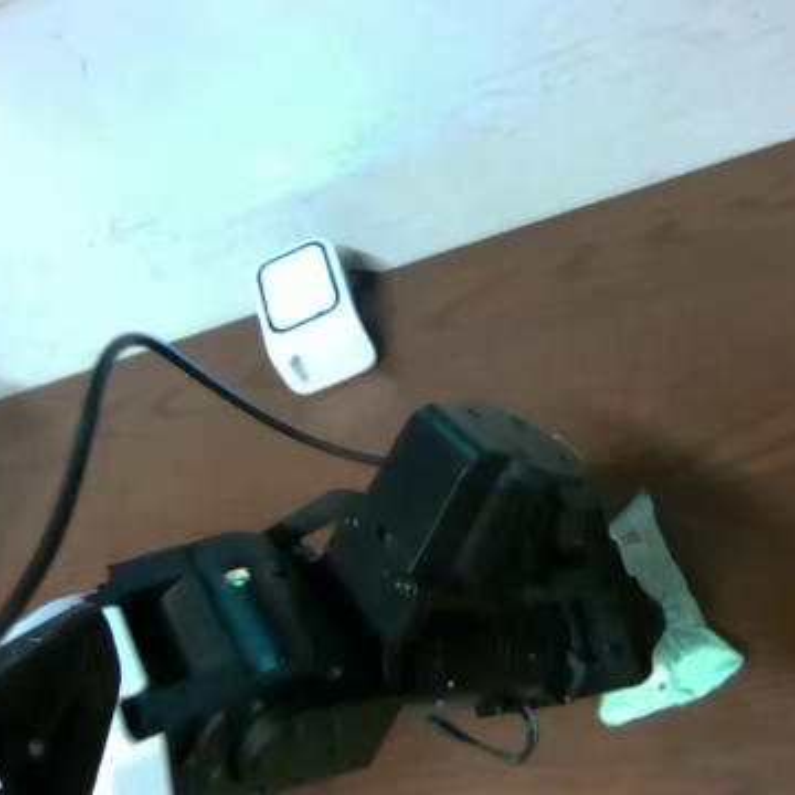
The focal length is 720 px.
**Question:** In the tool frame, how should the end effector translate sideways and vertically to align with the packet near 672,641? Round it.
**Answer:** right 11 centimetres and down 21 centimetres

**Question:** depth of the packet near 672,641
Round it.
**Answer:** 39 centimetres

